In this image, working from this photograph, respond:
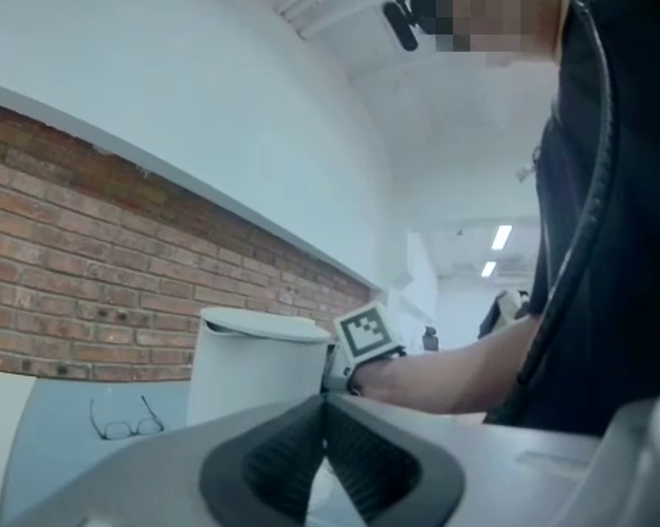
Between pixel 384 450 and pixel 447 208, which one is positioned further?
pixel 447 208

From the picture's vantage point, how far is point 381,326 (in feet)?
0.84

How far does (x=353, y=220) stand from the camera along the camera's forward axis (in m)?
1.50

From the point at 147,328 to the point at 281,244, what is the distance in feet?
2.30

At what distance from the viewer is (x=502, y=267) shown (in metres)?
4.55

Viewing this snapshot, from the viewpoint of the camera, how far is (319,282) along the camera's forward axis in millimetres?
1341

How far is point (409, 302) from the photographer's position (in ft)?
10.10

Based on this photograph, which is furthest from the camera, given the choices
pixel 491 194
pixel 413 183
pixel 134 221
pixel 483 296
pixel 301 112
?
pixel 483 296

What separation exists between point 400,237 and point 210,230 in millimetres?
1755

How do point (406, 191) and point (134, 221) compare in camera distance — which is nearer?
point (134, 221)

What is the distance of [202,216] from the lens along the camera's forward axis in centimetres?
72.4

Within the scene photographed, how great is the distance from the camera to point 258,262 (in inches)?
36.86

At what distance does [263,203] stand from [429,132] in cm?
233.8

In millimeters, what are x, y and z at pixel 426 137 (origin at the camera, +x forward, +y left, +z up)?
(2193, -1074, 1418)

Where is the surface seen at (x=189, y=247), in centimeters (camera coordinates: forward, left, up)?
(67.2, 49.1, 6.6)

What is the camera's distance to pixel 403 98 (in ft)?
5.90

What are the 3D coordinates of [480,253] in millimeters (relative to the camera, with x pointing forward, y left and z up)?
(4269, -3272, 282)

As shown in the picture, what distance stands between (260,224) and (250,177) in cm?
20.0

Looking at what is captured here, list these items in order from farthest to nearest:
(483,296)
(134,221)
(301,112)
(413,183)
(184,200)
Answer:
1. (483,296)
2. (413,183)
3. (301,112)
4. (184,200)
5. (134,221)

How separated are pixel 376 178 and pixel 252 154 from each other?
1.45 m

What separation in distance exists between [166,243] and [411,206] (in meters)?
2.16

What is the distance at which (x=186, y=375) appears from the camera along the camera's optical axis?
0.59 meters

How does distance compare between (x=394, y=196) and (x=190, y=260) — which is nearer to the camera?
(x=190, y=260)
